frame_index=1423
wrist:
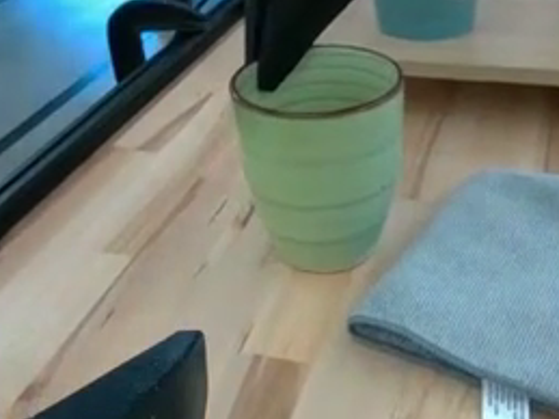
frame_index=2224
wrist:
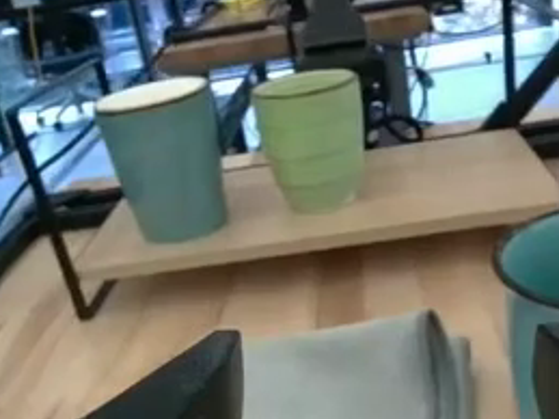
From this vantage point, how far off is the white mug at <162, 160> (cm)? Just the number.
55.0

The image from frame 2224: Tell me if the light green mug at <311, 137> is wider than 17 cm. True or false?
False

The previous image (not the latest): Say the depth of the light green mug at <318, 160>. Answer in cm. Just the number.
32.6

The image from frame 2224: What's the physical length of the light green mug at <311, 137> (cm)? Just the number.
12.1

